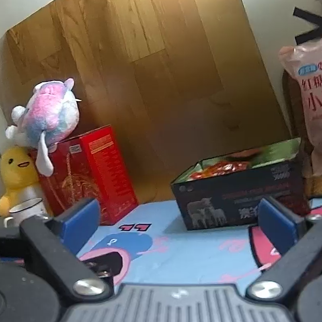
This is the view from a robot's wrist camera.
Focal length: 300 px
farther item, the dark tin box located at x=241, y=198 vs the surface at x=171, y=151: the surface at x=171, y=151
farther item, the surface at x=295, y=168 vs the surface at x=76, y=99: the surface at x=76, y=99
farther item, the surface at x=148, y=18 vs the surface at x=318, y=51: the surface at x=148, y=18
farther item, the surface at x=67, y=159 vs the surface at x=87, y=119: the surface at x=87, y=119
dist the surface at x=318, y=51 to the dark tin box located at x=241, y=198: 28 centimeters
